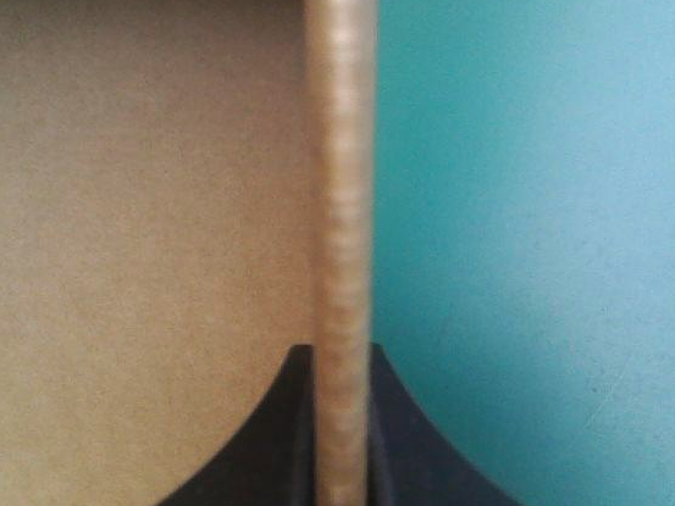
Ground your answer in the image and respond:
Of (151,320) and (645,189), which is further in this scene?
(645,189)

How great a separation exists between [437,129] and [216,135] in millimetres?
240

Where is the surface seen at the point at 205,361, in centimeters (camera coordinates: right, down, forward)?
(-3.7, 3.0, 16.9)

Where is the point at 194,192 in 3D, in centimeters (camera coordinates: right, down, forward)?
(-3.8, -1.6, 16.0)

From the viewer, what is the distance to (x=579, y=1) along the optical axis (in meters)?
0.36

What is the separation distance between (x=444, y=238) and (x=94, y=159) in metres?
0.23

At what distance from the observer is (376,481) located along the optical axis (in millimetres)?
77

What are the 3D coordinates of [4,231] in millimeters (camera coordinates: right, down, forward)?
(-90, -6, 163)

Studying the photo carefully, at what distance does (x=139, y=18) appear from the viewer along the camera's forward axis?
0.495 ft

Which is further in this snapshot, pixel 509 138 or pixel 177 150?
pixel 509 138

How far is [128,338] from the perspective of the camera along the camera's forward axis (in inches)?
6.64

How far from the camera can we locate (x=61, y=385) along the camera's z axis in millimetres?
172

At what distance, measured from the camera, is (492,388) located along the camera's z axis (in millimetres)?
315

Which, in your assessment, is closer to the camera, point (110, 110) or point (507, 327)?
point (110, 110)

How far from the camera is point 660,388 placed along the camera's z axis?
28.7 cm

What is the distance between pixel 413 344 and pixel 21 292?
0.22 metres

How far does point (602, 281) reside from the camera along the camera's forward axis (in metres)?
0.31

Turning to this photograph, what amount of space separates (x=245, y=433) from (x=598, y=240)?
10.91 inches

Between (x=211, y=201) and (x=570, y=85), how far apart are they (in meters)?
0.26

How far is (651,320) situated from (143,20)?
0.27 m

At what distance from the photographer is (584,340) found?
1.004ft
